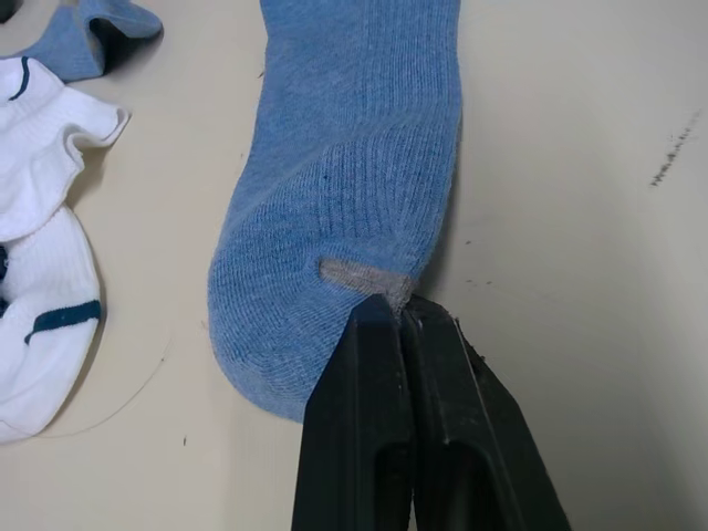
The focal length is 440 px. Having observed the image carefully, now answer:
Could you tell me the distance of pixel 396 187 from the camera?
11.1 centimetres

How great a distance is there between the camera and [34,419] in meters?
0.142

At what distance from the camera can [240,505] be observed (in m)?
0.100

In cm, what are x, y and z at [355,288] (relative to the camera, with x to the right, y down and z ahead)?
(0.1, 0.6, 10.4)

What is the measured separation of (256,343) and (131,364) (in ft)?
0.193

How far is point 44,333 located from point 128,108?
136mm

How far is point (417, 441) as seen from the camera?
2.46 inches

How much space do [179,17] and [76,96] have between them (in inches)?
3.08

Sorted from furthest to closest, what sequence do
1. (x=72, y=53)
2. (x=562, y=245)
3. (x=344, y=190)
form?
(x=72, y=53) > (x=344, y=190) > (x=562, y=245)

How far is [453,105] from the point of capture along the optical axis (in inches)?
4.86

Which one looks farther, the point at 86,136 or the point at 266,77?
the point at 86,136

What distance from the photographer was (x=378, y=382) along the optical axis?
0.212 ft

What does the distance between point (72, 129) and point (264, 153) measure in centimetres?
13.4

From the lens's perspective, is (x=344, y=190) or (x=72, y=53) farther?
(x=72, y=53)

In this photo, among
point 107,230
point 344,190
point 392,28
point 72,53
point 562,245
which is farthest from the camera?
point 72,53

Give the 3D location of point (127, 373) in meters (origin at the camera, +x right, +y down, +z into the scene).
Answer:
(-0.072, 0.035, 0.138)

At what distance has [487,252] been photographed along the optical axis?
0.328 ft

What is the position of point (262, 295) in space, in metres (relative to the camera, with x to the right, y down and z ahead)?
(-0.023, 0.008, 0.113)

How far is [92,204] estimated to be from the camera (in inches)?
7.98

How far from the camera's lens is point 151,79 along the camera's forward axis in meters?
0.240

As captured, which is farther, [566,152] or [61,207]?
[61,207]

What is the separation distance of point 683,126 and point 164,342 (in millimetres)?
149

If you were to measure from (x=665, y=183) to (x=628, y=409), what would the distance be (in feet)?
0.159
